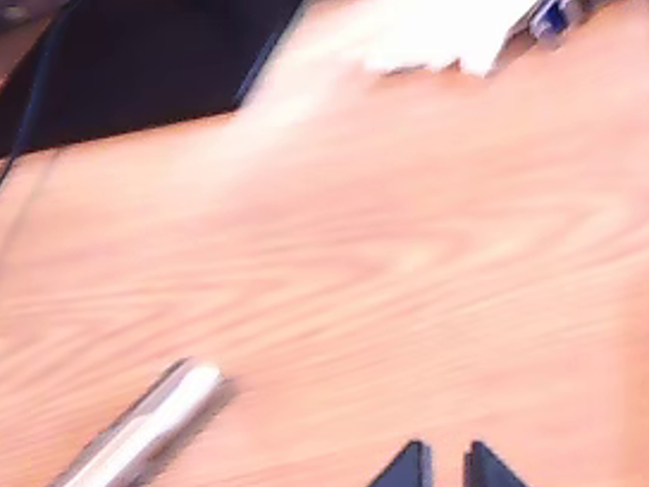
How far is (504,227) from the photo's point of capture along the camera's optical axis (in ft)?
1.109

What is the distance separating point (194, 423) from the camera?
0.337 metres

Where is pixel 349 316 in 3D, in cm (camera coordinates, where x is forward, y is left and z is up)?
(34.1, -0.8, -2.3)

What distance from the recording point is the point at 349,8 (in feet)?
1.667

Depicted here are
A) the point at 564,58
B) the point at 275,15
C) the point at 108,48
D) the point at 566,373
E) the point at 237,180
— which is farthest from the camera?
the point at 108,48

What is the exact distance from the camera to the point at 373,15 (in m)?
0.494

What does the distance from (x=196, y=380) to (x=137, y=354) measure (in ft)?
0.171

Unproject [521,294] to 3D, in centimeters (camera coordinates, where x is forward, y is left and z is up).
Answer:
(31.2, -5.7, -1.5)

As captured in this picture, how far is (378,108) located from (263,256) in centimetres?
8.3

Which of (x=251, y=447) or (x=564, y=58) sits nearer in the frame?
(x=251, y=447)

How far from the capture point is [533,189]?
346 mm

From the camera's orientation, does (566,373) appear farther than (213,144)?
No

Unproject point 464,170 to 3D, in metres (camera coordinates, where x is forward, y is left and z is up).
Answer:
(0.371, -0.048, 0.025)

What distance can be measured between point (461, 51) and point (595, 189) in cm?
10.9

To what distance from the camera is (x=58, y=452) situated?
35.8cm

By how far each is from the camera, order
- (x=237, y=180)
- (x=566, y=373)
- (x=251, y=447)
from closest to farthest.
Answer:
(x=566, y=373) → (x=251, y=447) → (x=237, y=180)

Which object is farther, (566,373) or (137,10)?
(137,10)

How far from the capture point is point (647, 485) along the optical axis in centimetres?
24.5

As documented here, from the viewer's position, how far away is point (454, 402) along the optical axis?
0.293 m

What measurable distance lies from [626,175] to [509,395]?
0.290ft

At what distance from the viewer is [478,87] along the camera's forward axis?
0.409 m

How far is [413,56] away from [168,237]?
0.121 meters

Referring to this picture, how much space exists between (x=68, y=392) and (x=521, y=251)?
164 millimetres
